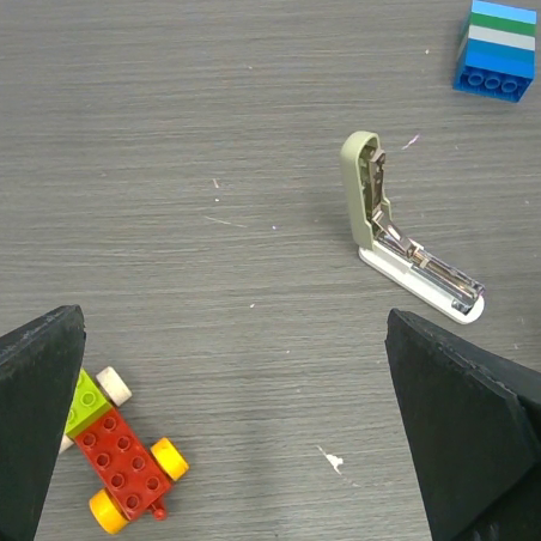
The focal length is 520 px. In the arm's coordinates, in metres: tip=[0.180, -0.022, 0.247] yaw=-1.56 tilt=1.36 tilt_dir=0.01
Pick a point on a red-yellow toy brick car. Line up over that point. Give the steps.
Red-yellow toy brick car: at (119, 462)
Where the gripper would land: (235, 442)
Offset right in the picture ≈ -0.074 m
Offset up in the picture ≈ -0.015 m
Picture right, in the arm's axes = (cos(yaw), sin(yaw)) = (cos(-1.56), sin(-1.56)) = (0.011, -1.000)
Picture up, in the arm's axes = (-sin(yaw), cos(yaw)) = (1.000, 0.011)
Move = offset right × picture right + offset up × picture up = -0.074 × (0.011, -1.000) + (-0.015) × (1.000, 0.011) = (-0.016, 0.074) m
New position = tip + move = (0.180, -0.022) + (-0.016, 0.074) = (0.164, 0.052) m
Distance to move = √((-0.016)² + 0.074²) = 0.076 m
Lined up before the move (within 0.02 m)? 0.076 ≥ 0.02, so no
